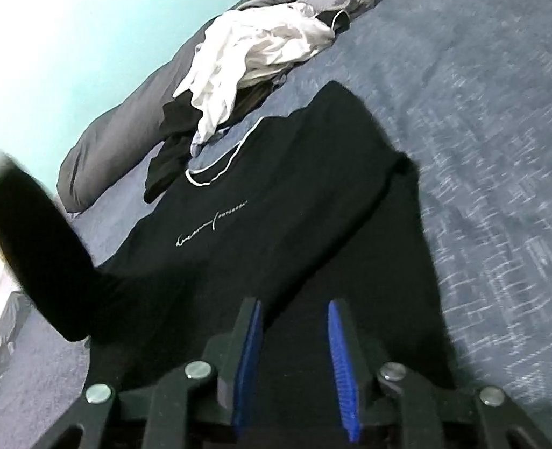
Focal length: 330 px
If I'm looking through this camera, how far away is the spot at pixel 206,159? Answer in inches. Digits only. 22.2
I need the actual distance from the spot at pixel 337,321 to the spot at pixel 539,313, not the on-screen one. Answer in inches. Digits only. 3.9
what is distance of the spot at pixel 337,321 to the camera
Answer in inches. Digits only. 4.2
